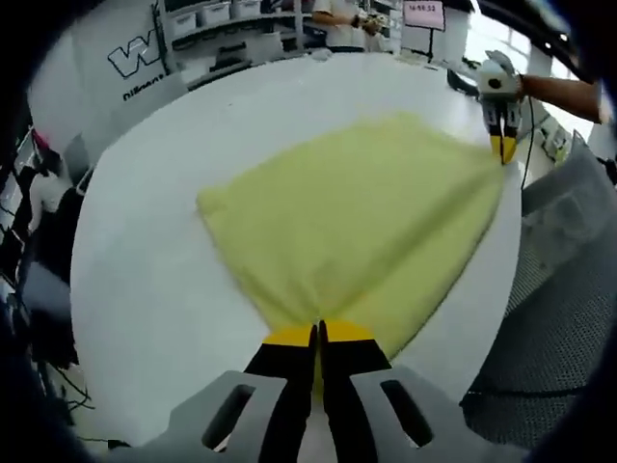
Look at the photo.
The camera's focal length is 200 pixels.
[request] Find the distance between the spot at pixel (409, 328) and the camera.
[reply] 113 millimetres
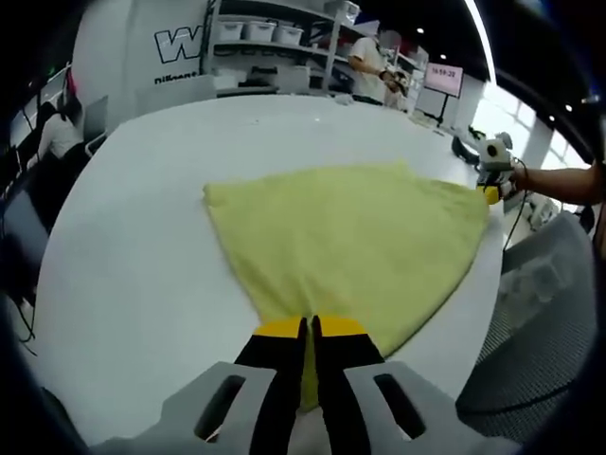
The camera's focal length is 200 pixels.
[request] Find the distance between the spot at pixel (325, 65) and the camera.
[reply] 2432 millimetres
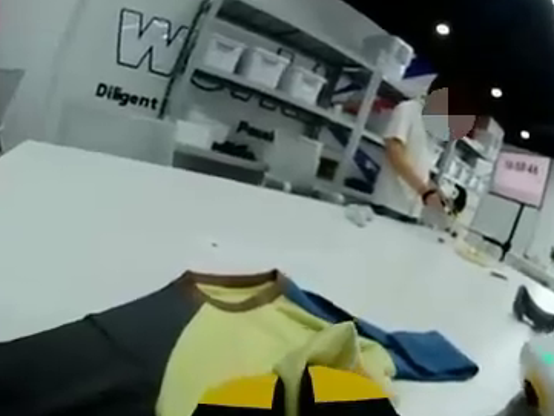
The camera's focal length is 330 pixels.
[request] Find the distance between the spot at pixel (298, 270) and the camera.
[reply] 556 millimetres
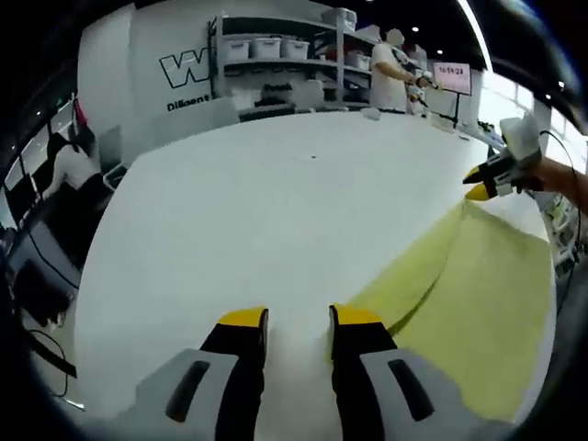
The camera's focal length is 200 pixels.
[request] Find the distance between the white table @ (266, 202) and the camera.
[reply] 266 millimetres
